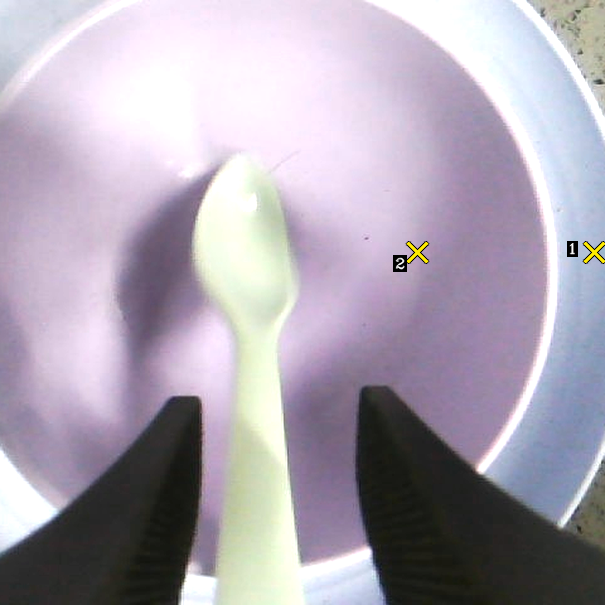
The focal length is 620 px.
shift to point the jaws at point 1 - right by 9.8 centimeters and up by 0.8 centimeters
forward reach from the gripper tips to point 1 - 7.8 centimeters
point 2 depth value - 17.9 centimeters
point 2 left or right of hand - right
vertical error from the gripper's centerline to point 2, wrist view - up by 1.2 centimeters
